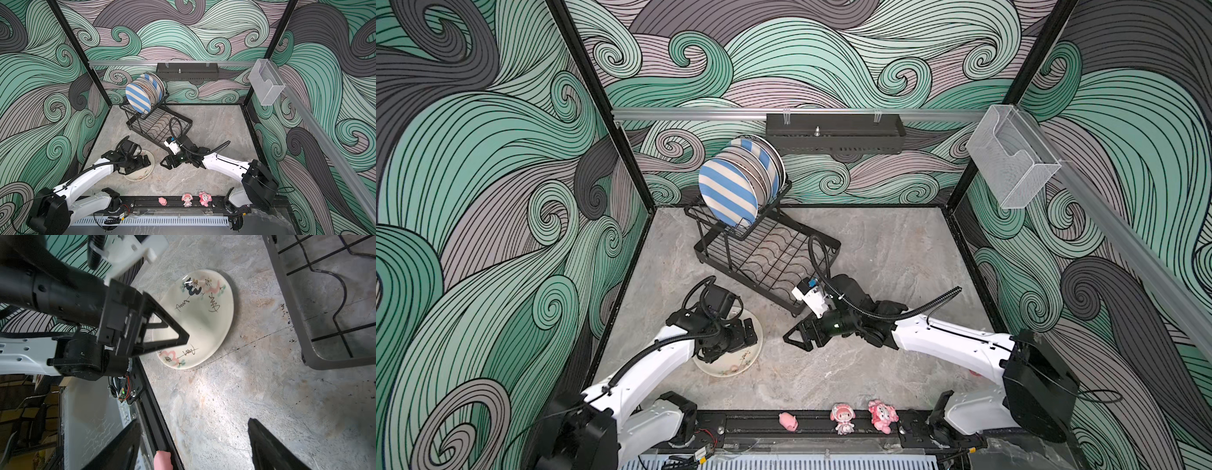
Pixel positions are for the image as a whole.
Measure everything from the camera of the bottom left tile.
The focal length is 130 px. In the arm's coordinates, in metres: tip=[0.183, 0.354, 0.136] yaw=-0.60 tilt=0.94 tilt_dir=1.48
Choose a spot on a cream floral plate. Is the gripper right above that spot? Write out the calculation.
Cream floral plate: pixel (203, 322)
Where the gripper would land: (239, 410)
Error right in the image: about -0.052 m
Error up in the image: about 0.152 m
Image right, in the arm's axes = (cos(yaw), sin(yaw)) = (cos(-0.60), sin(-0.60)) = (0.825, -0.565)
Image up, in the arm's axes = (-sin(yaw), cos(yaw)) = (0.565, 0.825)
Move = error right * image right + error up * image up = -0.052 * (0.825, -0.565) + 0.152 * (0.565, 0.825) = (0.043, 0.155) m
Goal = tip + move = (0.183, 0.354) + (0.043, 0.155) = (0.226, 0.509) m
Length of the move = sqrt(0.043^2 + 0.155^2) = 0.161 m
Lined up (within 0.02 m)? 0.161 >= 0.02, so no
